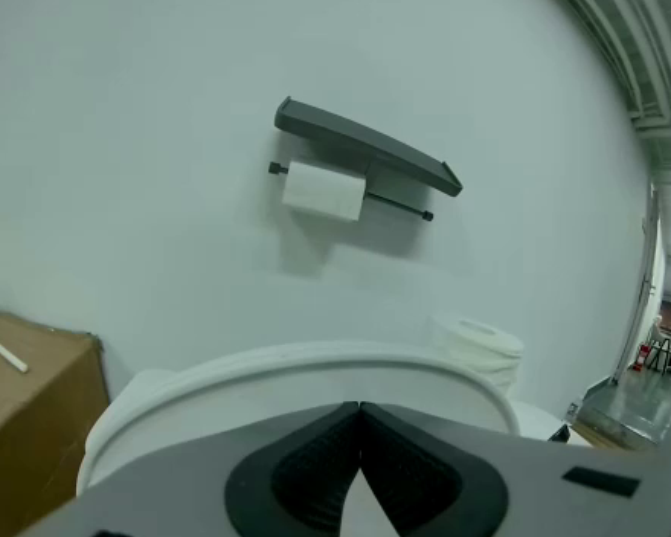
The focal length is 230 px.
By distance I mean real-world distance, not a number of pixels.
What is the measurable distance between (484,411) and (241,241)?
0.358m

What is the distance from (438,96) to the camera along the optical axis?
0.374 m

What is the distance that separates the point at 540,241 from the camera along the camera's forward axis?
1.656 ft

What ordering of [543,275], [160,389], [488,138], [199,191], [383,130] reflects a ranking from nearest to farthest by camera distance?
[160,389] → [199,191] → [383,130] → [488,138] → [543,275]

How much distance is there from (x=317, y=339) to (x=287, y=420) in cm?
31.9

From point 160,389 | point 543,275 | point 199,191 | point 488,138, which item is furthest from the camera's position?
point 543,275

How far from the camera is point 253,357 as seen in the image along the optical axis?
91 millimetres

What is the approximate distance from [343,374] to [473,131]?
538mm

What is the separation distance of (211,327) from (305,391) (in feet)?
1.053

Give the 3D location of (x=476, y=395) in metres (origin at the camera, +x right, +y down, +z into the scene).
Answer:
(0.093, 0.084, 0.123)

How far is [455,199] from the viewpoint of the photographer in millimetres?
419

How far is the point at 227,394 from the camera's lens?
0.085 meters

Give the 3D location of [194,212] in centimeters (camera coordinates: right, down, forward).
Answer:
(-21.1, -8.5, 31.8)

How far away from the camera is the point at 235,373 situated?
86mm

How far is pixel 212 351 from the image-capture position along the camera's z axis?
354 mm

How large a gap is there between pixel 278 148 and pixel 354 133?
0.121m

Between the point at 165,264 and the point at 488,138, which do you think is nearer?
the point at 165,264

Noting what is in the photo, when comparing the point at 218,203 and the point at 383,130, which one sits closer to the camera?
the point at 218,203

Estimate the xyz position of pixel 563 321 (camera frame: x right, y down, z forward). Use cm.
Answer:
(83.4, 17.9, 60.4)

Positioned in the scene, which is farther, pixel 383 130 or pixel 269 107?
pixel 383 130

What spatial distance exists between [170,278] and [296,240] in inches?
8.22

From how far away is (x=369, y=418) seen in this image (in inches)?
3.46

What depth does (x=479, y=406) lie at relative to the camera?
12.3cm
